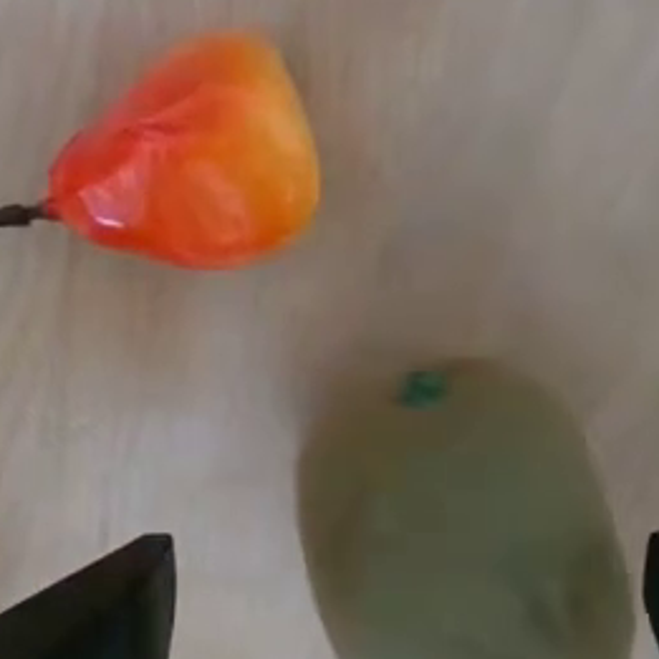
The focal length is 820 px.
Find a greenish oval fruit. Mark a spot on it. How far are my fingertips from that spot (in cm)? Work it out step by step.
Where the fingertips would meet: at (408, 566), depth ~ 10.9 cm
Greenish oval fruit: at (468, 581), depth ~ 11.7 cm
Forward = object depth - fingertip depth = 11.7 - 10.9 = 0.8 cm
Right of the fingertips ~ 0.9 cm
Down from the fingertips ~ 0.4 cm
Straight-line distance = sqrt(forward**2 + right**2 + down**2) = sqrt(0.8**2 + 0.9**2 + 0.4**2) = 1.3 cm
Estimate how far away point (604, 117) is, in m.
0.13
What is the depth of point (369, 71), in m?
0.12
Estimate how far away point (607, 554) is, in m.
0.12
